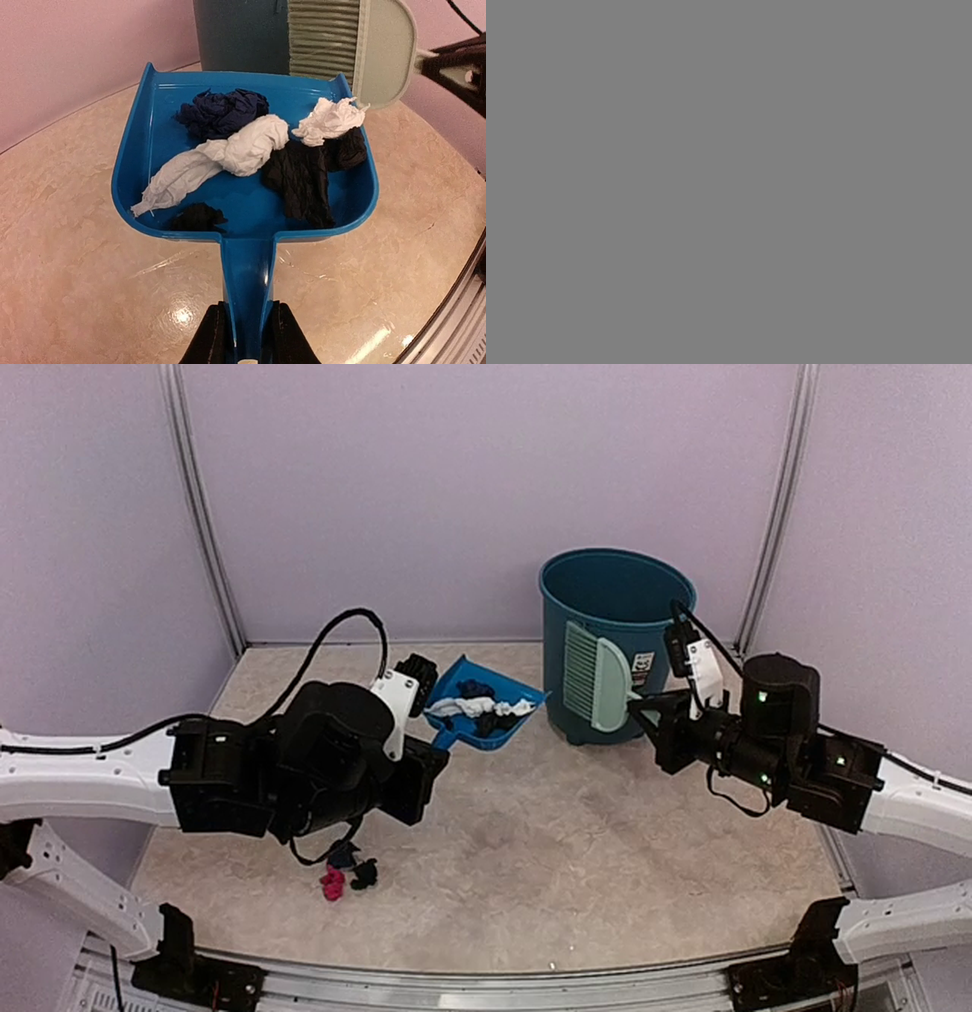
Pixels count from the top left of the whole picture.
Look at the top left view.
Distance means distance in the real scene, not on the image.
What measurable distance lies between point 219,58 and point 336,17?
0.194 metres

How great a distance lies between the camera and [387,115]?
52.7 cm

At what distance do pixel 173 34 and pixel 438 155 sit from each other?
64.9 centimetres

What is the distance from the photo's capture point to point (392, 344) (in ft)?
0.885

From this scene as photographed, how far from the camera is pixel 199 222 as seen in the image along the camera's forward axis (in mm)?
115

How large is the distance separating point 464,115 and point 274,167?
65.6 centimetres

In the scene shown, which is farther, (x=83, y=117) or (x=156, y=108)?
(x=83, y=117)

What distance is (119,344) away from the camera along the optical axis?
265mm

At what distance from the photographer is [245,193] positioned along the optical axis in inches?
4.90

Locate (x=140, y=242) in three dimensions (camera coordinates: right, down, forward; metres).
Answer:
(-0.143, 0.083, 0.347)

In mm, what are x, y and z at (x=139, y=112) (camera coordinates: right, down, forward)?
(-54, -37, 129)

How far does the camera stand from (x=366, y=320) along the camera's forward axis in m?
0.291

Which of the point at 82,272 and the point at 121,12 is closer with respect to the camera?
the point at 82,272

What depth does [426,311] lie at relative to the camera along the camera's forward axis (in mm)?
292

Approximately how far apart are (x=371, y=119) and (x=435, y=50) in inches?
14.10

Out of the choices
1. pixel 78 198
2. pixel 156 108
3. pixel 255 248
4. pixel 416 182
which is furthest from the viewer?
pixel 416 182

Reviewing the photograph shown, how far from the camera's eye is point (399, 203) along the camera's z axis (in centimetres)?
39.6
